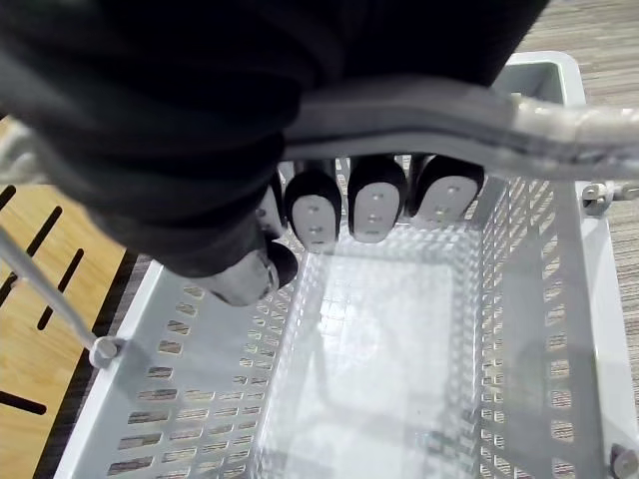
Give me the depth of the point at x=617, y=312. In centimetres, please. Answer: 12.5
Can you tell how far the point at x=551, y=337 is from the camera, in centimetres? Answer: 16.0
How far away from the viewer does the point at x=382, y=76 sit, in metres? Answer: 0.061
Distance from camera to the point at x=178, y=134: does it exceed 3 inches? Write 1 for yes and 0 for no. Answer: 0
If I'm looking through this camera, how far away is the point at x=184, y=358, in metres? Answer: 0.219
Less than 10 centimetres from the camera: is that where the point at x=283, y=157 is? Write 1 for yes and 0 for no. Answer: 1
